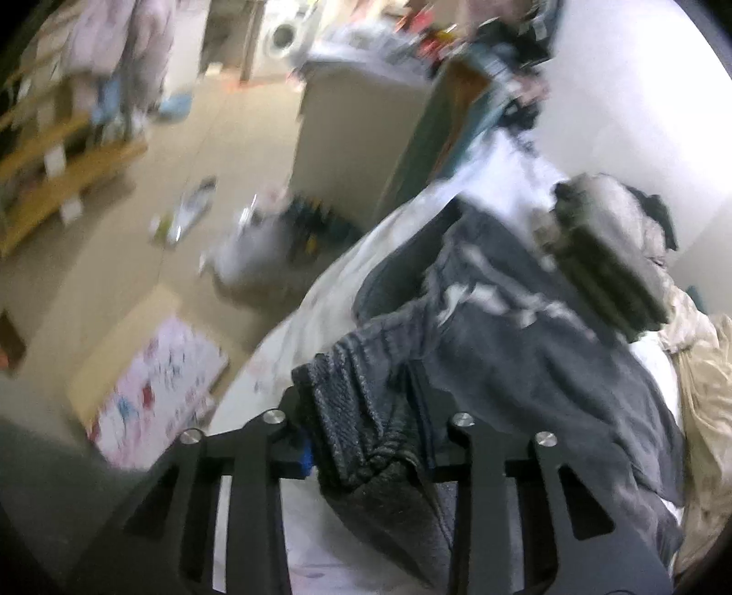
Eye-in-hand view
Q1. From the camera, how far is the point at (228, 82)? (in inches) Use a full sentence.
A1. The z-distance from the camera to the point at (228, 82) is 63.5 inches.

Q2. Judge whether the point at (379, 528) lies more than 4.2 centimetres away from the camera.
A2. Yes.

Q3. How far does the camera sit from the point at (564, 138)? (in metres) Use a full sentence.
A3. Seen from the camera, the point at (564, 138) lies at a depth of 1.017 metres.

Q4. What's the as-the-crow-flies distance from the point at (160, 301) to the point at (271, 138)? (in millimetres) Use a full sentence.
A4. The actual distance between the point at (160, 301) and the point at (271, 138) is close to 1049 millimetres.

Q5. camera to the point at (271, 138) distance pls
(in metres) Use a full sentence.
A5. In camera coordinates, the point at (271, 138) has a depth of 1.178 metres.

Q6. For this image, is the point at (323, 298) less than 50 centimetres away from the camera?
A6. Yes.

